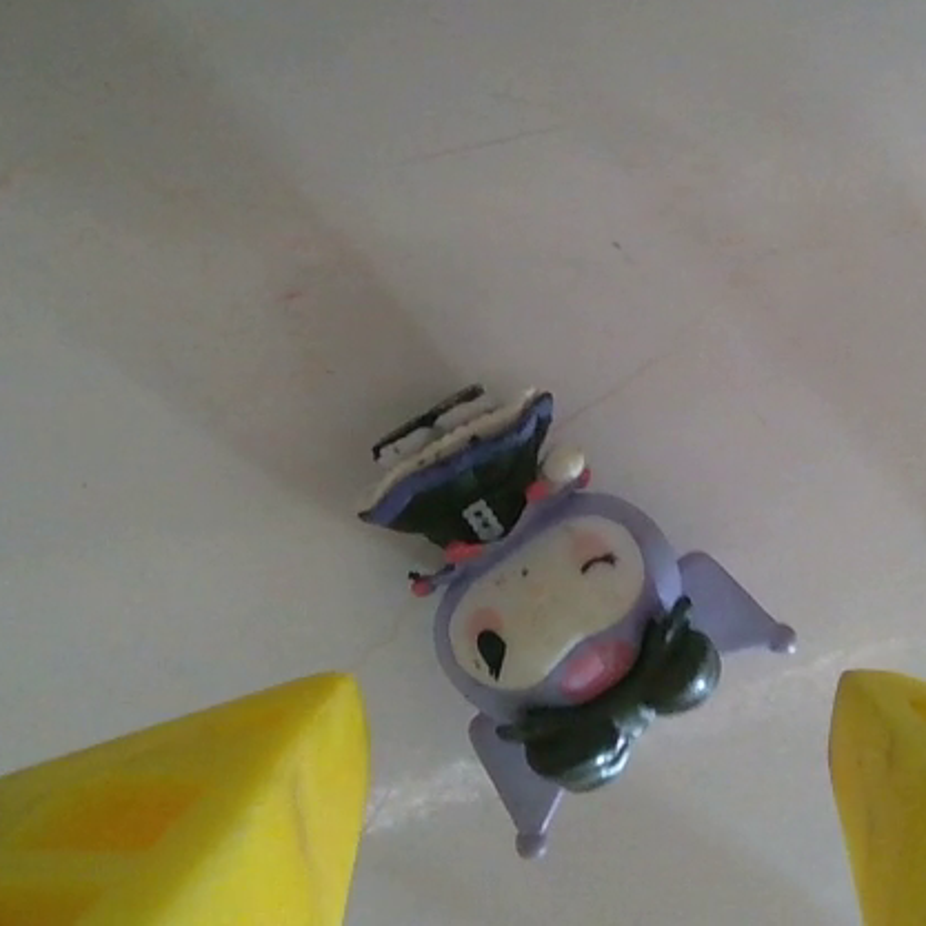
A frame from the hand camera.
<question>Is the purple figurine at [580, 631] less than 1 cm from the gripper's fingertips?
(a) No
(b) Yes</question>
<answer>(a) No</answer>
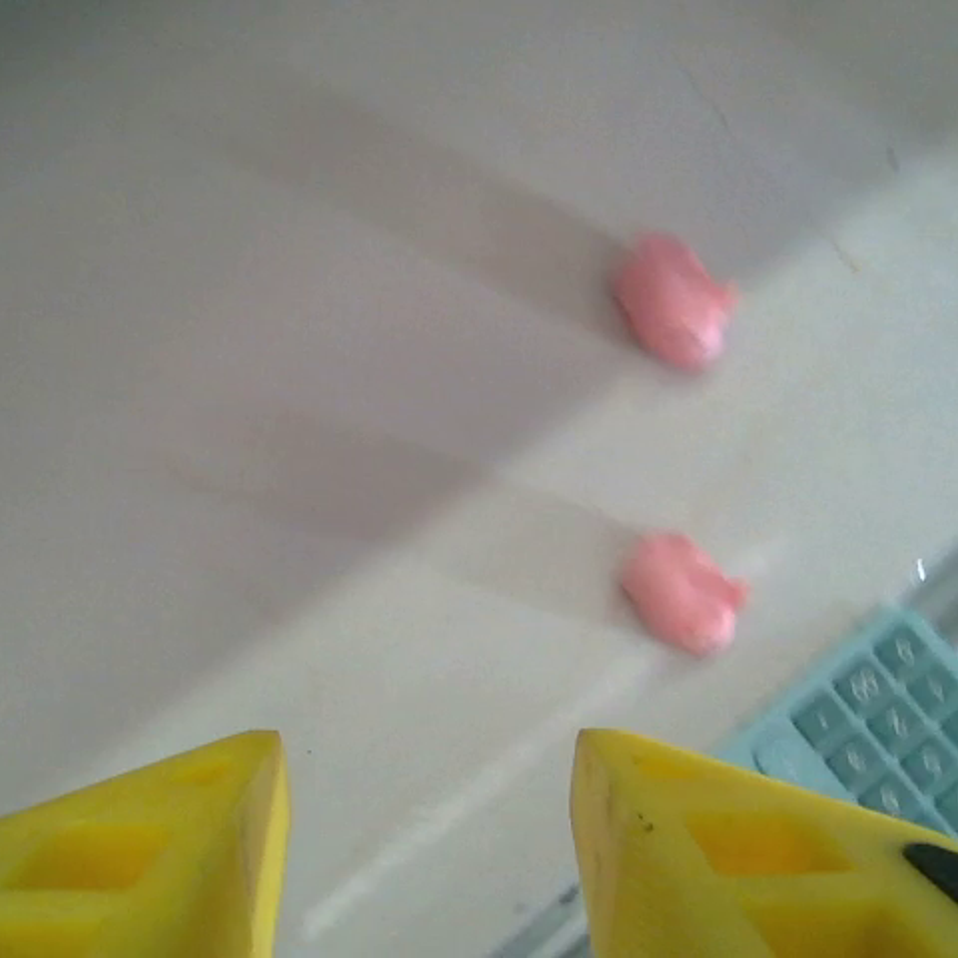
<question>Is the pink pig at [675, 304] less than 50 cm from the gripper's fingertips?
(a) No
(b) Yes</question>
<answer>(b) Yes</answer>
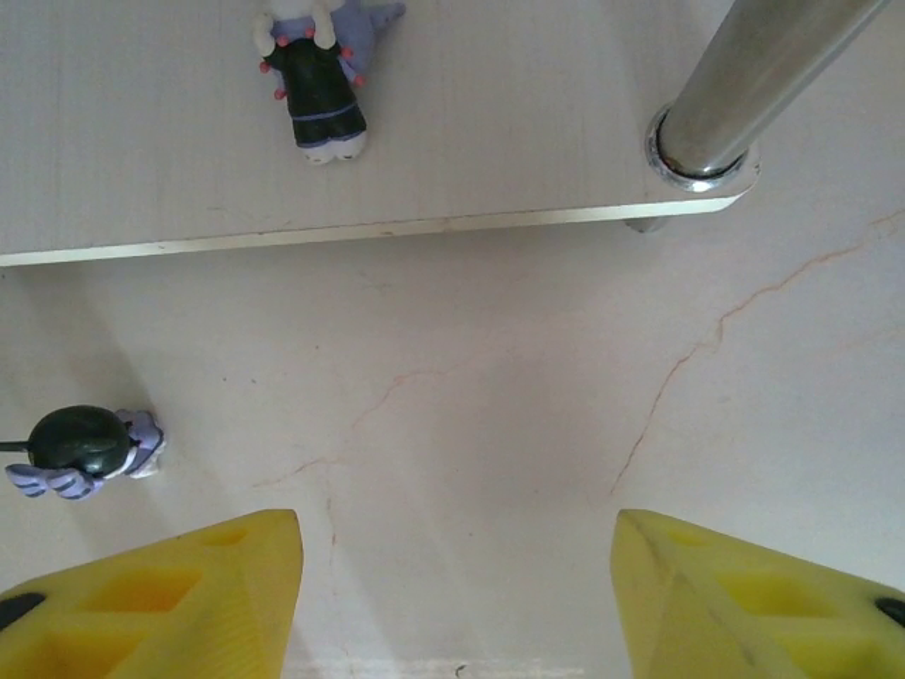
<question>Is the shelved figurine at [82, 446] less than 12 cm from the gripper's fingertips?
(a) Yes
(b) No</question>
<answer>(b) No</answer>
